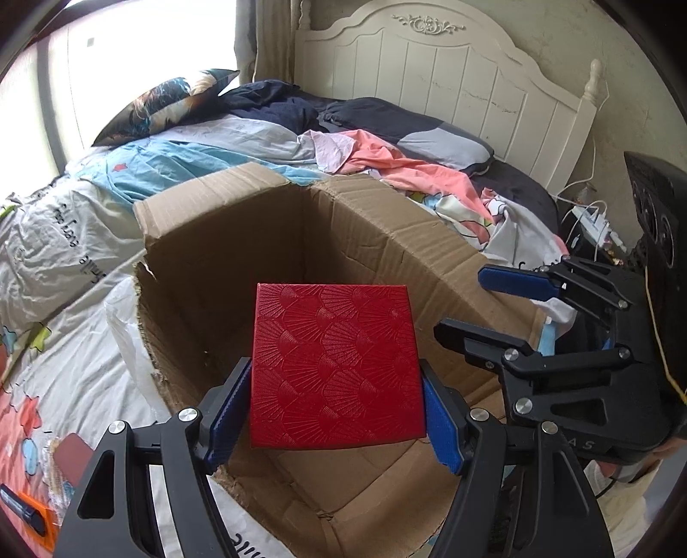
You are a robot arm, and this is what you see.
Of pixel (x=314, y=83) and pixel (x=115, y=338), the more remote from the camera is pixel (x=314, y=83).
The range offset of pixel (x=294, y=88) beyond pixel (x=293, y=214) is 38.4 centimeters.
The Euclidean distance from pixel (x=115, y=338) to pixel (x=314, y=83) measures 152.5 centimeters.
Pixel (x=480, y=125) appears at a camera distance of 78.1 centimeters.
Pixel (x=354, y=85) sits deeper in the scene than pixel (x=265, y=280), by 72.4 centimeters.
